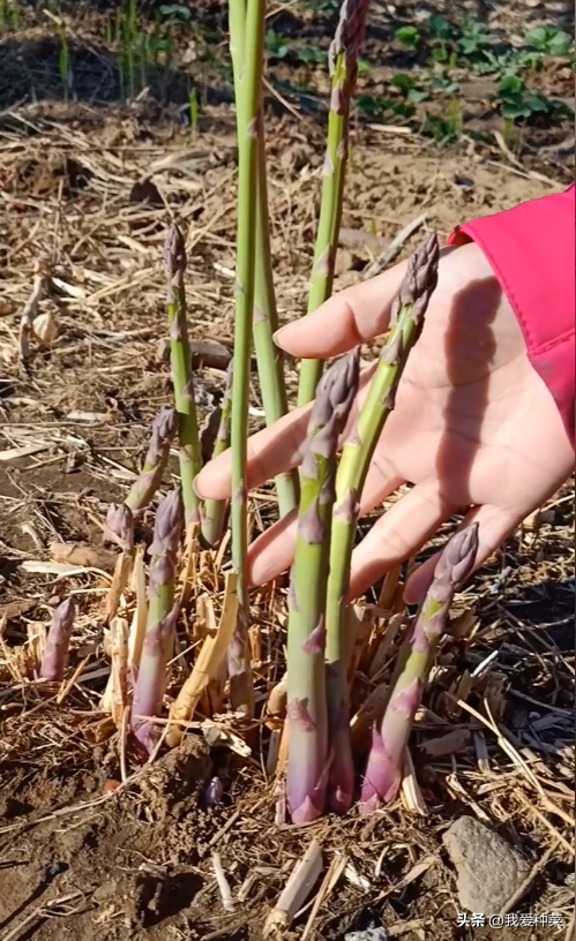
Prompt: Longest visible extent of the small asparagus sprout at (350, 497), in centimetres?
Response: 25.6 cm

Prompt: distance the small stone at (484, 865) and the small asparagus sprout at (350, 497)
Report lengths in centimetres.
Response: 19.1 cm

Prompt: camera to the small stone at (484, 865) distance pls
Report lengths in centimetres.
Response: 77.8 cm

